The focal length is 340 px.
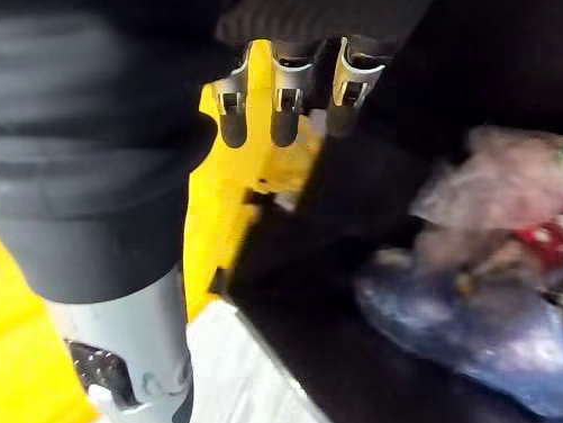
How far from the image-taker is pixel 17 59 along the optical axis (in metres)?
0.039

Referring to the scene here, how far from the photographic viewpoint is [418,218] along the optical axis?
1.617 feet

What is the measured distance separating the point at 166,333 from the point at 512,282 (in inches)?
17.87

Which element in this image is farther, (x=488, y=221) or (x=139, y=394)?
(x=488, y=221)

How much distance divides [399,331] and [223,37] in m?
0.464

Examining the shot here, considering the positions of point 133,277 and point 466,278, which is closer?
point 133,277

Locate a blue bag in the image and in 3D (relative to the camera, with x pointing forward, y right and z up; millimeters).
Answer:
(488,325), at (419, 234, -130)

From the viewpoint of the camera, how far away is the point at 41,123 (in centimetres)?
4.4

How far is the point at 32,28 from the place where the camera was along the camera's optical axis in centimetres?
3.8

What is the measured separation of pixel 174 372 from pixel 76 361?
0.066ft

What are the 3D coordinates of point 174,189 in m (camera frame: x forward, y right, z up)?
(0.060, -0.020, 0.004)

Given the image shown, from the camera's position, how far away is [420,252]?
48.0 cm

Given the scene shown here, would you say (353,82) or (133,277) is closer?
(133,277)

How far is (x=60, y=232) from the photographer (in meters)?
0.052

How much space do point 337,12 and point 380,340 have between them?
443mm

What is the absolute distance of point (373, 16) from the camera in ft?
0.286

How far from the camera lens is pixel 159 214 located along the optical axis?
0.059 m

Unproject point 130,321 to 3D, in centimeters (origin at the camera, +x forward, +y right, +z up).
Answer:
(6.2, -2.8, -2.1)
